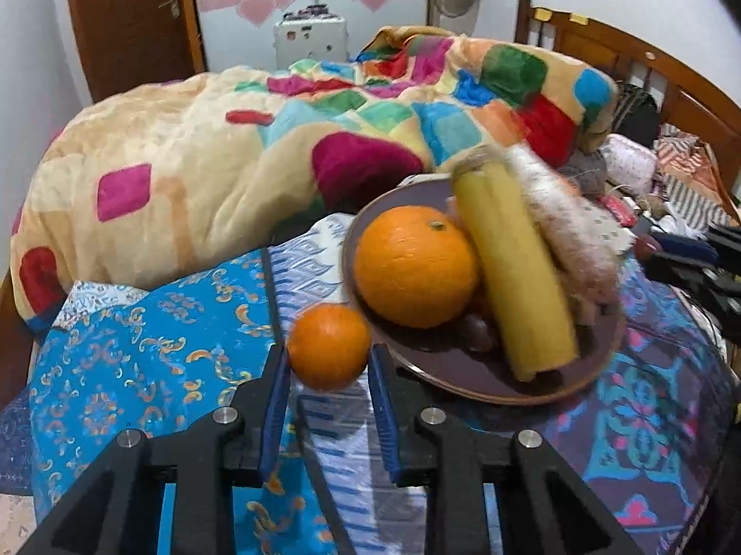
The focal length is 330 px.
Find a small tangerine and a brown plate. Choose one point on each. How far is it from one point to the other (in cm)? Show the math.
Small tangerine: pixel (329, 345), depth ≈ 10.7 cm
Brown plate: pixel (477, 380), depth ≈ 13.8 cm
Gap across the image ≈ 7.5 cm
Depth gap = 13.8 - 10.7 = 3.1 cm
Total distance = √(gap across the image² + depth gap²) = √(7.5² + 3.1²) = 8.1 cm
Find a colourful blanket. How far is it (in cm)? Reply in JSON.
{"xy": [277, 143], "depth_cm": 37.8}
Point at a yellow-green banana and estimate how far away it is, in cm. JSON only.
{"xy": [514, 269], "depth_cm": 12.4}
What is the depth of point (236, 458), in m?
0.066
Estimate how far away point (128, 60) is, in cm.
163.6
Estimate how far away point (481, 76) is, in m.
0.576
